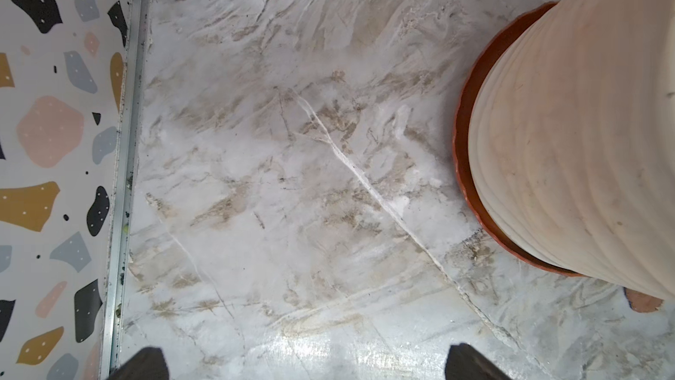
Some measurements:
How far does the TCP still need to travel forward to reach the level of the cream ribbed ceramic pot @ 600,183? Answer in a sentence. Looking down the gripper's axis, the fingertips are behind the cream ribbed ceramic pot @ 600,183 by 2.2 in.
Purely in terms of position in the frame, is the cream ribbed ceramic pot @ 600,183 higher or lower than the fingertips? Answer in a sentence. The cream ribbed ceramic pot @ 600,183 is higher in the frame.
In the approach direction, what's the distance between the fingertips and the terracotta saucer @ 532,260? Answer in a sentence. Moving straight along its axis, the tool tip reaches the level of the terracotta saucer @ 532,260 after 5.2 in.
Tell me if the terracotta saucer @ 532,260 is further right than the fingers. yes
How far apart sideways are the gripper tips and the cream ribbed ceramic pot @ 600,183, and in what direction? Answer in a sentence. To be in line with the cream ribbed ceramic pot @ 600,183, the fingertips should slide 5.2 in right.
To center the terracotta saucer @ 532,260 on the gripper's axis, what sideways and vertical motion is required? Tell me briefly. The gripper should go 7.4 in right and 2.6 in down.
